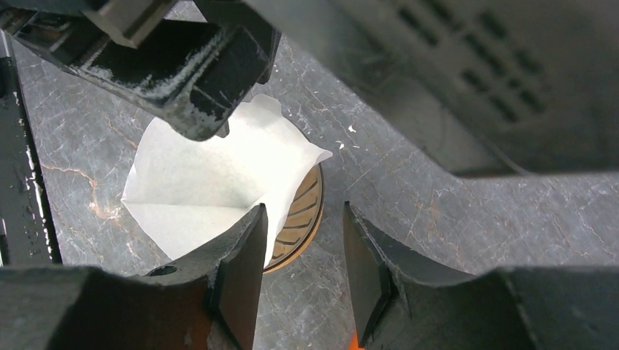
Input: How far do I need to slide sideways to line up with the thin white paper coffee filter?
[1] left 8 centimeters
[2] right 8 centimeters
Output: 1
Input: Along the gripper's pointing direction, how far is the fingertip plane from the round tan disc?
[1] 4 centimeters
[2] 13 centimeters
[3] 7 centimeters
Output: 1
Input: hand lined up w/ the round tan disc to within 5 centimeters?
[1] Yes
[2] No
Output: 2
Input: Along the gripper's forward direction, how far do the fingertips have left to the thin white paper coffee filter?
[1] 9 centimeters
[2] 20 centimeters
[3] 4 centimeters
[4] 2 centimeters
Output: 3
